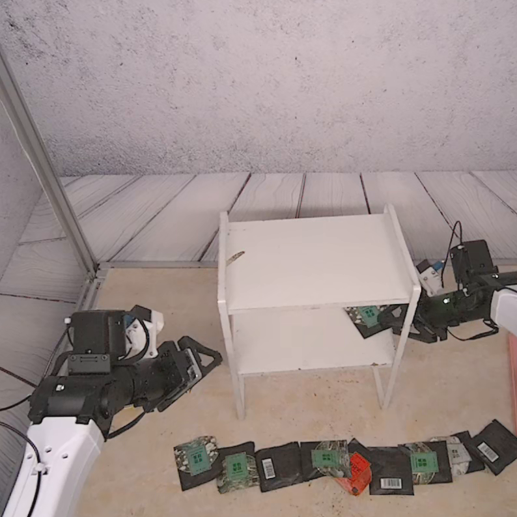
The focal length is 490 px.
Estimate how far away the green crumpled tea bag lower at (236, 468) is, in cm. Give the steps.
Actual size ≈ 8.5 cm
Endpoints: (232, 444), (239, 491)
Size in pixels = √((239 − 232)² + (491 − 444)²) = 48 px
Distance from the camera = focal length × actual size ÷ size in pixels = 490 × 8.5 ÷ 48 = 86.8 cm
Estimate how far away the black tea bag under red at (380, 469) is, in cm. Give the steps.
Actual size ≈ 8.9 cm
Endpoints: (380, 444), (380, 494)
Size in pixels = 494 − 444 = 50 px
Distance from the camera = focal length × actual size ÷ size in pixels = 490 × 8.9 ÷ 50 = 87.2 cm
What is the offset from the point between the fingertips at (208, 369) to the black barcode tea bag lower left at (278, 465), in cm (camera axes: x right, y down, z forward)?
10.5, 19.4, 13.1
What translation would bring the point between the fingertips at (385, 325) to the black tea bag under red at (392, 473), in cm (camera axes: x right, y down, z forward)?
0.4, 26.4, -5.3
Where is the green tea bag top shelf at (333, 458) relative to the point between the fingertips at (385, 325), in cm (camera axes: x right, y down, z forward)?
-10.1, 24.3, -3.0
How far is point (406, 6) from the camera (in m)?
0.838
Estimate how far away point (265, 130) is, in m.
1.010
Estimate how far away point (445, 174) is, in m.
1.090
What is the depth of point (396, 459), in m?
0.907
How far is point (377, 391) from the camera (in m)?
0.999
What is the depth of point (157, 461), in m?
0.911
